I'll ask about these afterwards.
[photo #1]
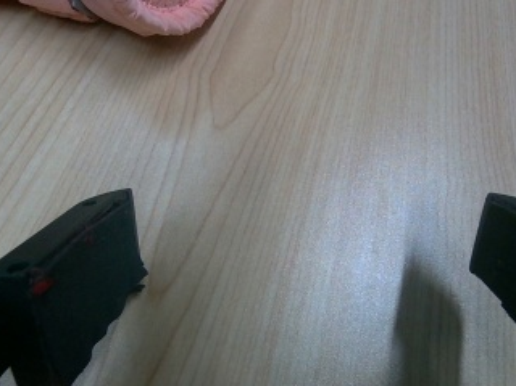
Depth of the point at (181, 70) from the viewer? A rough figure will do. 0.13 m
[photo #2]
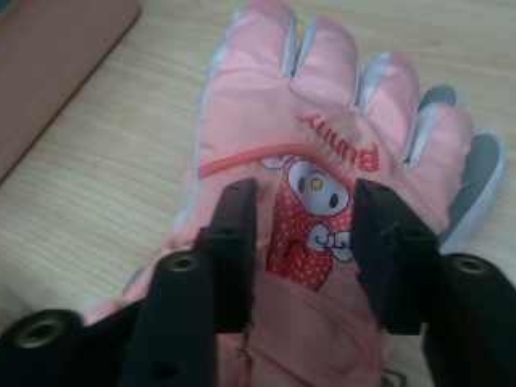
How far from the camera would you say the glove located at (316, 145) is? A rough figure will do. 0.11 m
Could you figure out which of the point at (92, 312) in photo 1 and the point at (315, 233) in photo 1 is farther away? The point at (315, 233) in photo 1
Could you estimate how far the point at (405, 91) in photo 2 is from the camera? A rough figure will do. 0.13 m
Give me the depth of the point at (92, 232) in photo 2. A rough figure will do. 0.21 m
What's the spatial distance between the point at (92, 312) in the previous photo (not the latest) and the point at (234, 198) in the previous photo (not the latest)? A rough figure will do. 0.05 m
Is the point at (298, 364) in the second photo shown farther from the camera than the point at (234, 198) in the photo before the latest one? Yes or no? No
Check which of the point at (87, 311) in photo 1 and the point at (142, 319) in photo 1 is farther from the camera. The point at (142, 319) in photo 1
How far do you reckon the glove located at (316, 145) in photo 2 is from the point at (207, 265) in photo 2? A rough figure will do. 0.06 m
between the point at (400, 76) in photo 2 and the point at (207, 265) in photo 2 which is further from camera The point at (400, 76) in photo 2
